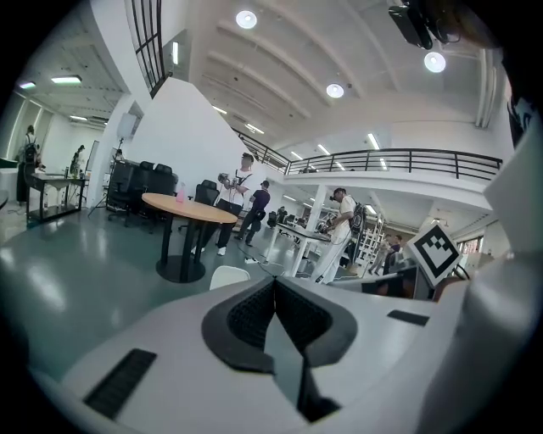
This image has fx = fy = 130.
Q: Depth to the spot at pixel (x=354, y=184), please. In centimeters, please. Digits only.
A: 322.2
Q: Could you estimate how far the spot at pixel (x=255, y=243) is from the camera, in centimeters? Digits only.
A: 311.4
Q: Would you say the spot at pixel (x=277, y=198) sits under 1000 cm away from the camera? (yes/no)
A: Yes
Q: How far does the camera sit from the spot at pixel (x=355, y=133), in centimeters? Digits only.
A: 423.8
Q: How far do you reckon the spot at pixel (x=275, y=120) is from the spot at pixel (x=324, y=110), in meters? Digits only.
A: 2.663
